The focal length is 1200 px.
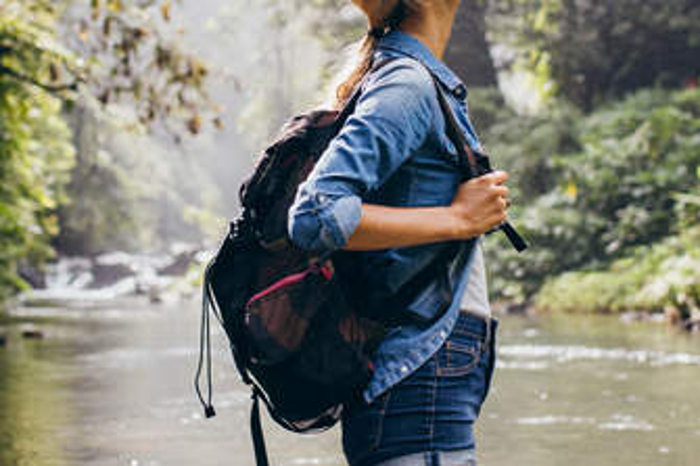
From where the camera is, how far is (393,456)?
2.03 m

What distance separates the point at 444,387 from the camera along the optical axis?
2.05 m

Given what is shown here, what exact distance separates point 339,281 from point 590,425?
477 cm

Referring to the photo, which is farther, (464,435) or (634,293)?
(634,293)

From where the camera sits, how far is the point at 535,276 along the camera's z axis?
67.6 ft

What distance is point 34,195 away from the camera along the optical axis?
39.9 ft

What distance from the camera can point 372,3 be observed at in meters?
2.21

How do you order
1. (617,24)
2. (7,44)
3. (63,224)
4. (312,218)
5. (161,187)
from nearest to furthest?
(312,218) → (7,44) → (617,24) → (63,224) → (161,187)

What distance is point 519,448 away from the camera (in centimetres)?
581

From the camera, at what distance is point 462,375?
207 cm

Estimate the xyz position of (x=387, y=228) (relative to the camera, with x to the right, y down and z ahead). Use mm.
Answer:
(62, -7, 1990)

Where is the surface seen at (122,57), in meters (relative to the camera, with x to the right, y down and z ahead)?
(-2.03, -1.56, 10.60)

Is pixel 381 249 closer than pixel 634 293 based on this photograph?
Yes

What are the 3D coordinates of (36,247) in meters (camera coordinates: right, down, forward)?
(-3.81, 0.18, 14.47)

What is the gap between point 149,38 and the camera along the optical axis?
36.9 ft

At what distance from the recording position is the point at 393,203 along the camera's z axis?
6.90 feet

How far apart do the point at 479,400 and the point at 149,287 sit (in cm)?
2742

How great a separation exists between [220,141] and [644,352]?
61813 mm

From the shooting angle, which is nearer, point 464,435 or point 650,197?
point 464,435

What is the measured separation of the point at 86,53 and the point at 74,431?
6.77 m

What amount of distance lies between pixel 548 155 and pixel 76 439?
56.9 feet

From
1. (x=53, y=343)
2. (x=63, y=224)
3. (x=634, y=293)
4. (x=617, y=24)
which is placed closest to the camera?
(x=53, y=343)

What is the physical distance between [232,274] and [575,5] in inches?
912
